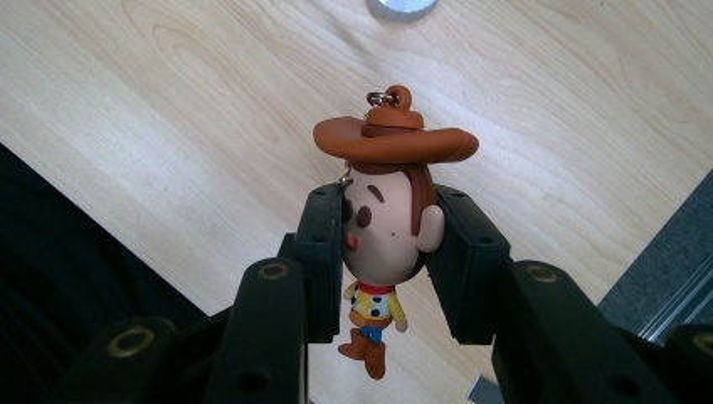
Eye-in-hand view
What's the camera depth reading for the cowboy figurine keychain at (385, 221)? A rough figure will do.
10 cm
Identify whichever of point (542, 273) and point (130, 90) lies farther from the camera.
Point (130, 90)
The cowboy figurine keychain at (385, 221) to point (513, 56), how far? A rough figure will do.
25 cm
Ranking point (195, 285) and point (676, 260) by distance from the camera, which comes out farther?
Point (676, 260)
Tell me the distance between point (545, 21) and point (483, 228). A rough figure will do.
28 cm
Guess how far point (483, 228) is from the lens. A rough figure will do.
8 cm
How far does point (676, 260) sit from point (130, 90)? A rough figure will do.
124 cm
What distance is point (513, 56) from the camera at? A rough figure will do.
28 cm
